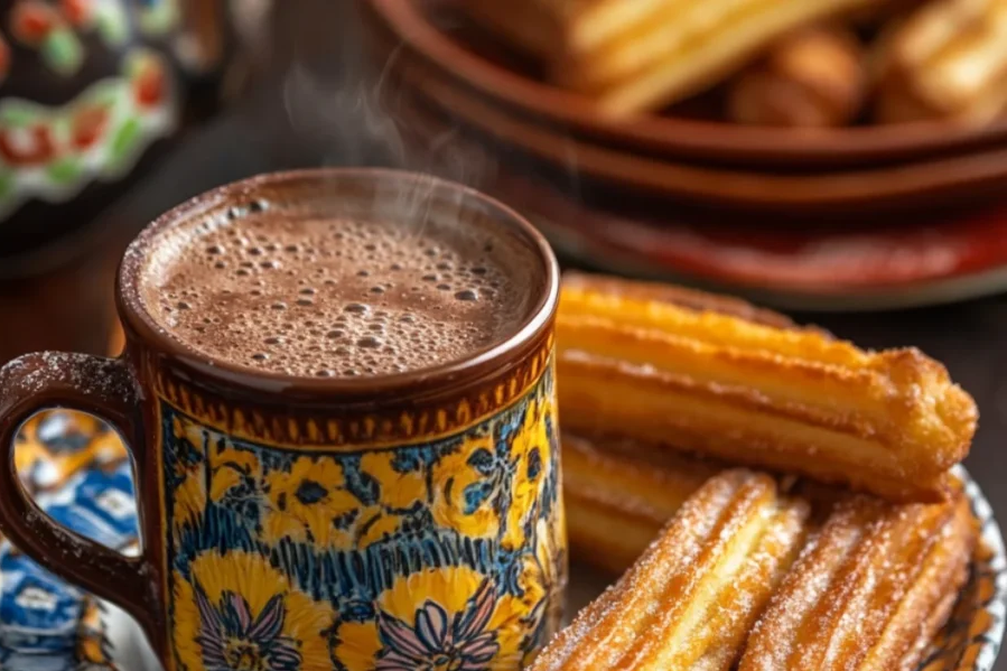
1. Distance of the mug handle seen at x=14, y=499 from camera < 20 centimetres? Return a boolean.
False
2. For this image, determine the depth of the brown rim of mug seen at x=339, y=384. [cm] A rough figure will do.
The camera is 36 centimetres from the brown rim of mug seen at x=339, y=384.
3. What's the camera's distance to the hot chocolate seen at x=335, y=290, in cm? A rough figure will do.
The camera is 41 centimetres from the hot chocolate seen at x=335, y=290.
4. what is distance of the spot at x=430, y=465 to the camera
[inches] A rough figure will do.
I'd estimate 15 inches.
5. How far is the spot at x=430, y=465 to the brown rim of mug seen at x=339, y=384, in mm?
Straight line: 25 millimetres.
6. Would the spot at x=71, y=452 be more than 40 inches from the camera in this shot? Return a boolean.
False
